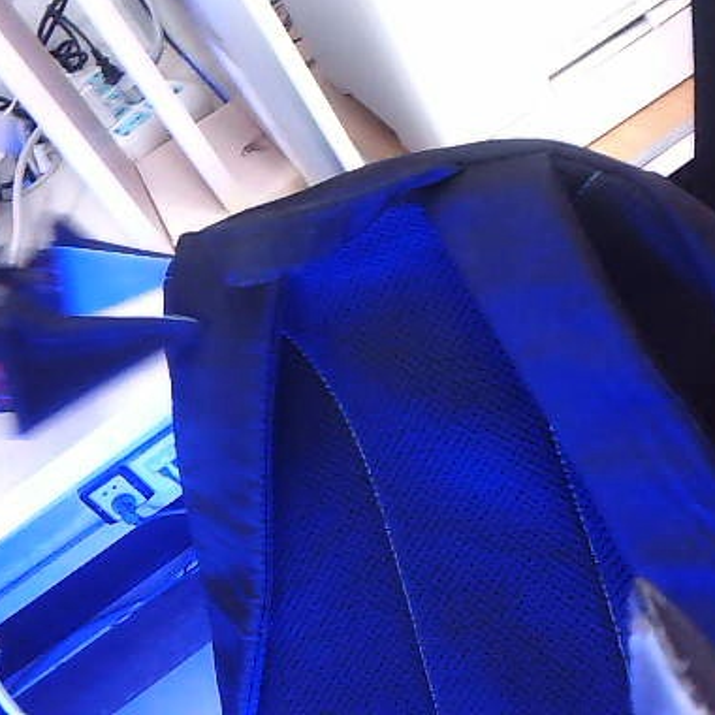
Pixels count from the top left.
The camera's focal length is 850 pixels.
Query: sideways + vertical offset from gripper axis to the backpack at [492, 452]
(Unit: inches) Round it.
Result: The sideways and vertical offset from the gripper's axis to the backpack at [492, 452] is 2 inches right and 8 inches down.
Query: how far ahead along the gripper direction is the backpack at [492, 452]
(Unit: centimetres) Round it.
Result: In the gripper's forward direction, the gap from the tips to the backpack at [492, 452] measures 24 centimetres.
